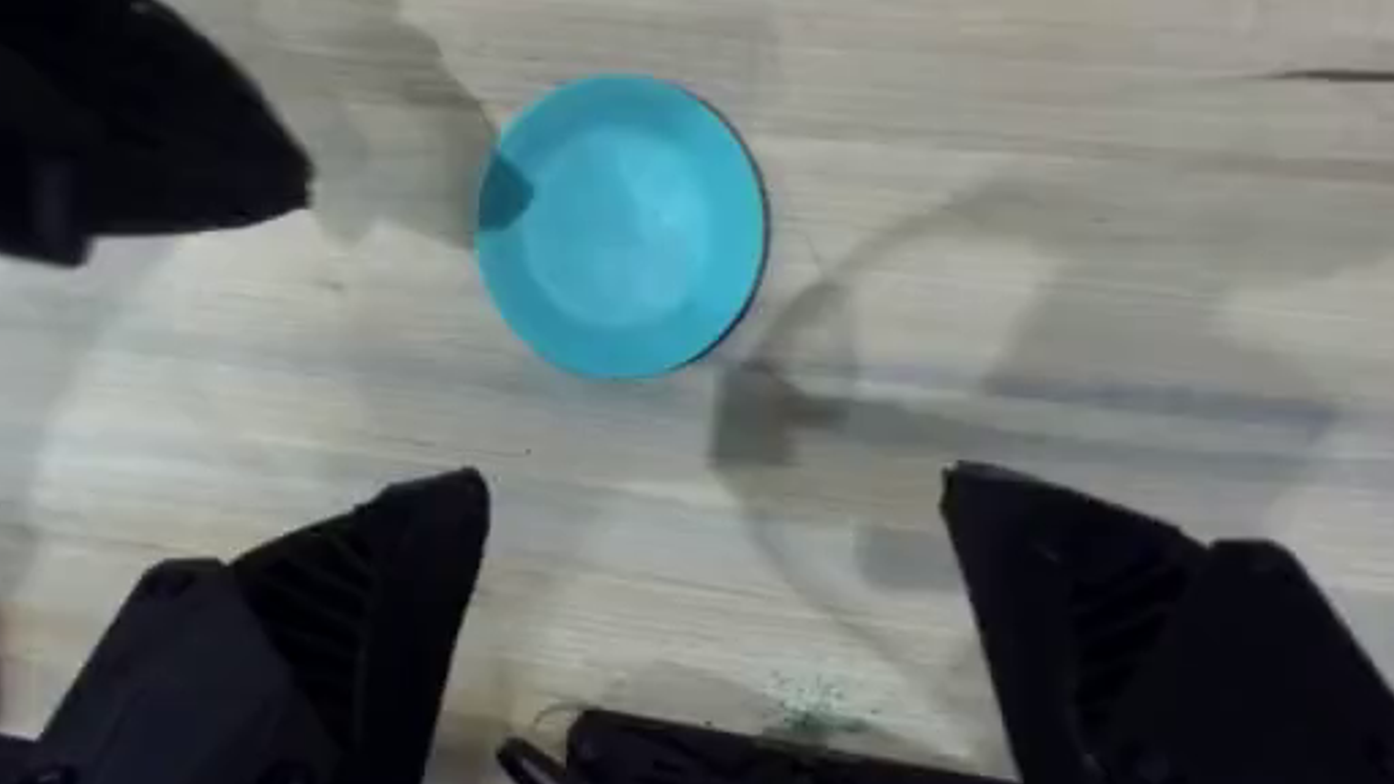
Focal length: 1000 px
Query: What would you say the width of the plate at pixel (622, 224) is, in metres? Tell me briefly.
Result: The real width of the plate at pixel (622, 224) is roughly 0.117 meters.
